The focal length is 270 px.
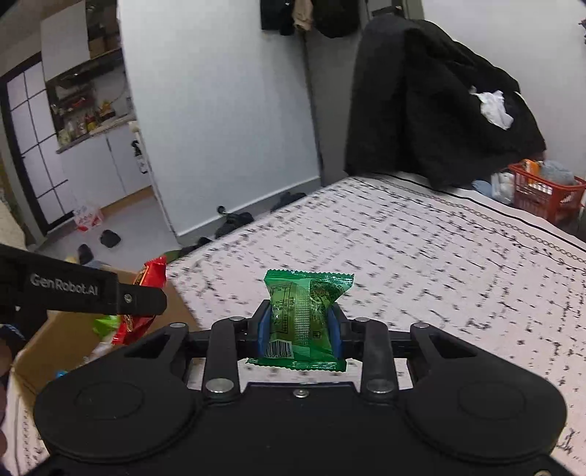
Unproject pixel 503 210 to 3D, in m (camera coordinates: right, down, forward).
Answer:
(0.336, -0.052, 0.363)

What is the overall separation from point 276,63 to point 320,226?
121.5 cm

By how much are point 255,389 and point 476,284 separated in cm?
30.4

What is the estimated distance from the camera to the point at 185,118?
1.110m

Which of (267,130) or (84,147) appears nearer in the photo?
(267,130)

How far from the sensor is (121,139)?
1.860m

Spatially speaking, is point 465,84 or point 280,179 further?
point 280,179

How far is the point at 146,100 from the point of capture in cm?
96.6

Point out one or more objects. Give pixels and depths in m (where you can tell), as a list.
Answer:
- green snack packet (302, 315): 0.125 m
- box (70, 337)

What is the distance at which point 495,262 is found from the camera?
0.287 metres

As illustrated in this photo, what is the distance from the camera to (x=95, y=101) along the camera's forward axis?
1.848 meters

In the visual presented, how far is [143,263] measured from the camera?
1.277 meters

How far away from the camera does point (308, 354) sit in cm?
11.8

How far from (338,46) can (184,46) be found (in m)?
0.727

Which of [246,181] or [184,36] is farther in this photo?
[246,181]

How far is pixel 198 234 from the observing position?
136.2 cm

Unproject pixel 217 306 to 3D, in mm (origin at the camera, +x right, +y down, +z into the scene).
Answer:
(-106, 82, 328)

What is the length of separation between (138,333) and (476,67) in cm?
73.1
